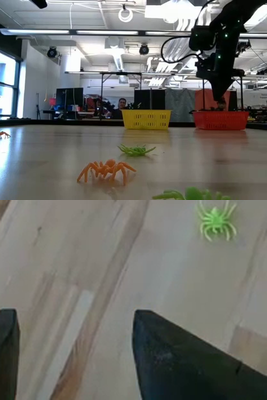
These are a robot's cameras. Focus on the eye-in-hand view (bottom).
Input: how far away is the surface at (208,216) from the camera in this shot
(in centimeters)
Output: 31.4 centimeters.
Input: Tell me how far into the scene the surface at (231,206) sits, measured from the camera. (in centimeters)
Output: 31.7 centimeters.
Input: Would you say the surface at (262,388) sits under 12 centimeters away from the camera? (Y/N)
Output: Y.
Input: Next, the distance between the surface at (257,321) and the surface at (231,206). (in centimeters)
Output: 8.3 centimeters.
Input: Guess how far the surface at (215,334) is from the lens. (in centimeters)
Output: 30.0 centimeters.
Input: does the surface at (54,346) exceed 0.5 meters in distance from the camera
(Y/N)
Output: N.
